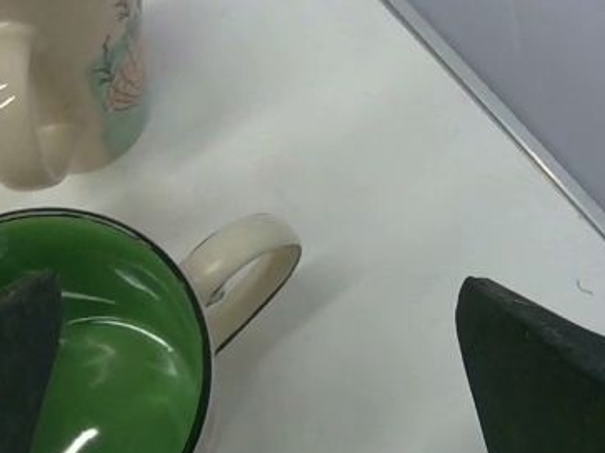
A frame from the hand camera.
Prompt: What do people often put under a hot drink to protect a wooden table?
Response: A coaster

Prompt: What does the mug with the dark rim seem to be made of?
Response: It seems to be made of glazed ceramic.

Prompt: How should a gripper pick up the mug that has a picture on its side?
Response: Grip it gently but firmly by the handle and keep it level so it doesn't tip or knock into the other mug.

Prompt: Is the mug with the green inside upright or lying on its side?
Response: Upright

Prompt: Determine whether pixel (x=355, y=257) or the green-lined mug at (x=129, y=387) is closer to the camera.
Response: The green-lined mug at (x=129, y=387), by the look of it.

